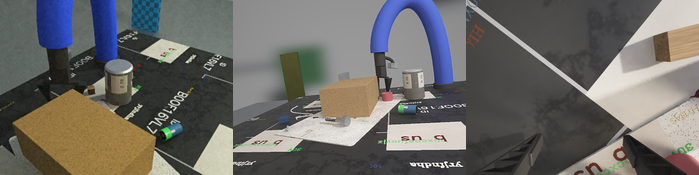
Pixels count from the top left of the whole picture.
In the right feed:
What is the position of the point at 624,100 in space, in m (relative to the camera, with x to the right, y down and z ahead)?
(0.036, 0.011, 0.117)

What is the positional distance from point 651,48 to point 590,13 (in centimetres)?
5.5

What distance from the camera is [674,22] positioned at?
103 millimetres

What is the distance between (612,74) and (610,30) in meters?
0.035

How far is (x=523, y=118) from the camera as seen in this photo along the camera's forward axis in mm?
124

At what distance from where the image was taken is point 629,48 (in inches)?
4.24

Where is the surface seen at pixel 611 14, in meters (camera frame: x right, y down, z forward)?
(0.022, -0.055, 0.103)

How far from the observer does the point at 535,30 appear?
0.107m

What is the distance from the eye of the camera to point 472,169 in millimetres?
137

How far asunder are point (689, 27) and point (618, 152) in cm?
11.1

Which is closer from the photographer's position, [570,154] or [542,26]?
[542,26]

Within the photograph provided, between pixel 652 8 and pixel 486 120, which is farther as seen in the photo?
pixel 486 120

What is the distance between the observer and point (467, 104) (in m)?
0.122

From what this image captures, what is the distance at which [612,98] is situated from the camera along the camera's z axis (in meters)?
0.117

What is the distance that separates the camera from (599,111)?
4.72 inches
